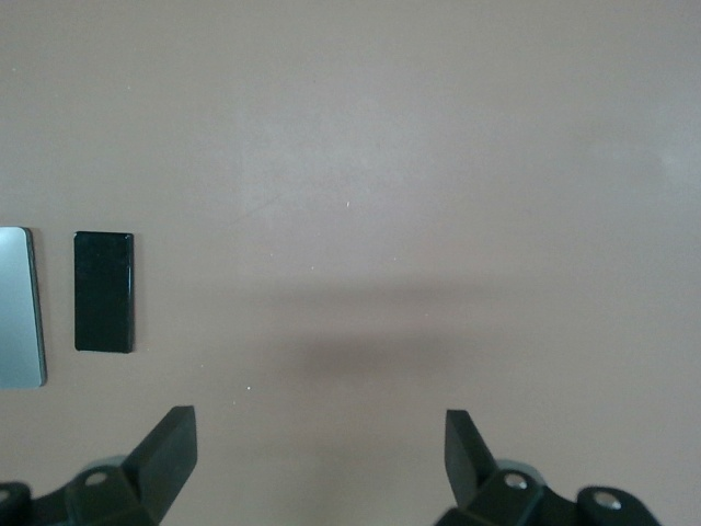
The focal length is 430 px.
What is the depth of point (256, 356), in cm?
56.3
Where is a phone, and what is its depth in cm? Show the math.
Pixel: (104, 290)
Opposite edges: (104, 232), (104, 351)
Size in the image = 351 - 232 = 119 px
Physical size ~ 15.4 cm
Depth = focal length * physical size / size in the image = 430 * 15.4 / 119 = 55.6 cm
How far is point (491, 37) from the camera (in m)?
0.521
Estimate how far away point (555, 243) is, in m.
0.551
